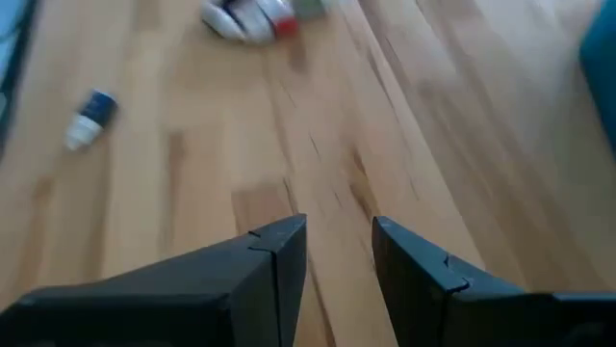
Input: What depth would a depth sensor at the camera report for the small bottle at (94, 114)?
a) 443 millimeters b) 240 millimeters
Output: b
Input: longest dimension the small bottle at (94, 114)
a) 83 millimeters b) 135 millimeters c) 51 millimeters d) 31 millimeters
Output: c
